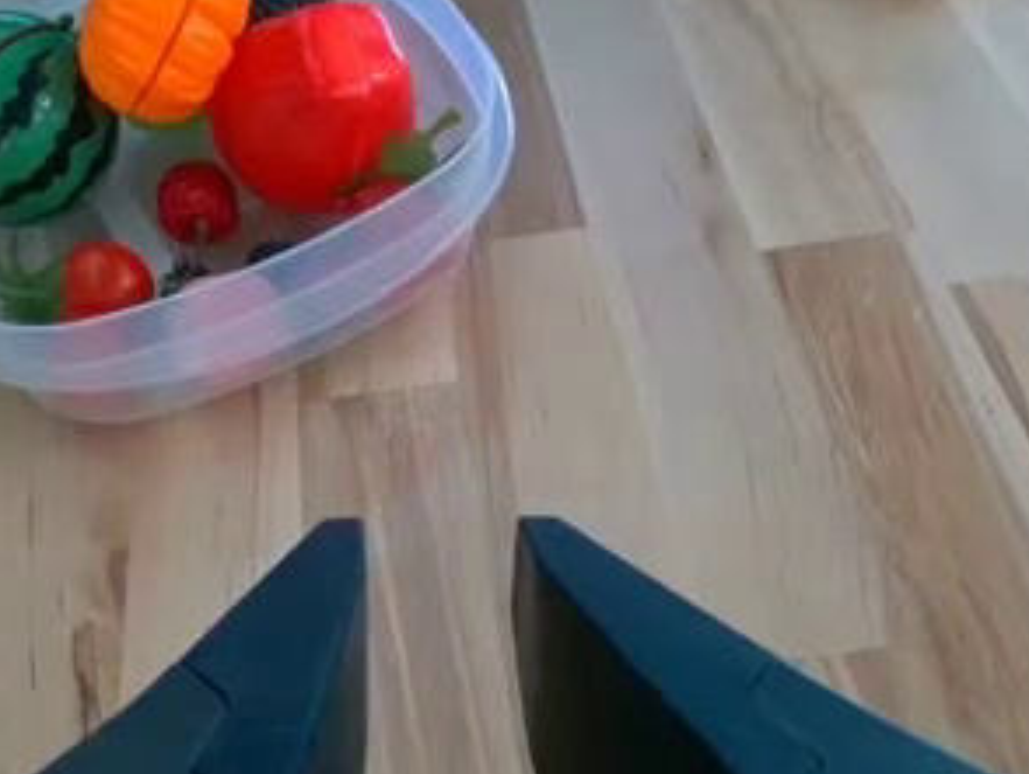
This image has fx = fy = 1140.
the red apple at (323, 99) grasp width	55 millimeters
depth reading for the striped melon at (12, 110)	300 millimeters
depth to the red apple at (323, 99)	292 millimeters
